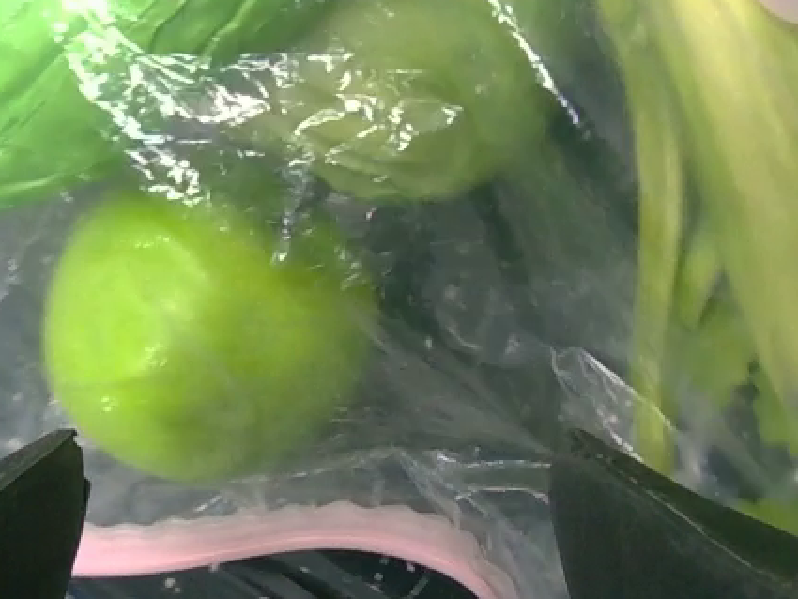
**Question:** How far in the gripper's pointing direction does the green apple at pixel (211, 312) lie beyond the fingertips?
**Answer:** 0.034 meters

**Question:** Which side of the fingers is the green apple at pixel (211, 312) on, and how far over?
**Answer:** left: 0.022 meters

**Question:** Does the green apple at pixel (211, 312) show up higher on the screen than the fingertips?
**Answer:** yes

